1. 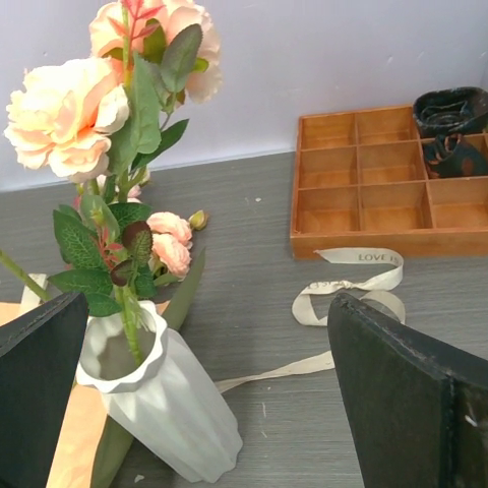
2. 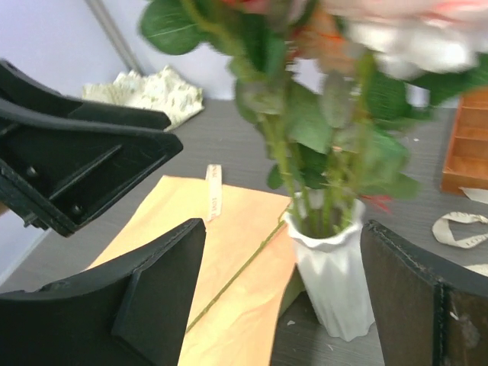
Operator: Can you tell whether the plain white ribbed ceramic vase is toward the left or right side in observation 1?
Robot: left
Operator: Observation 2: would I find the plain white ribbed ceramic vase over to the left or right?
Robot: right
